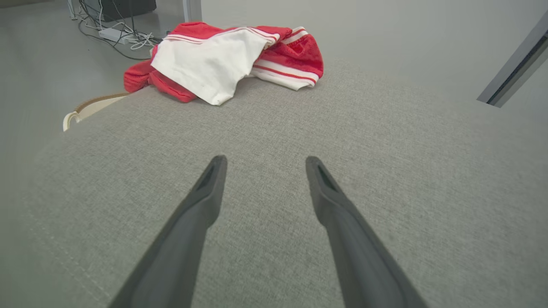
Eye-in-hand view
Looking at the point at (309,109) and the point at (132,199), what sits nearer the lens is the point at (132,199).
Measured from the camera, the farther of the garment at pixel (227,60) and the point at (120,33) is the point at (120,33).
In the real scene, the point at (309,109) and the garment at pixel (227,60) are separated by 11.0 cm, point to point.
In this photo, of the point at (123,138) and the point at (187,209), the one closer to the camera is the point at (187,209).
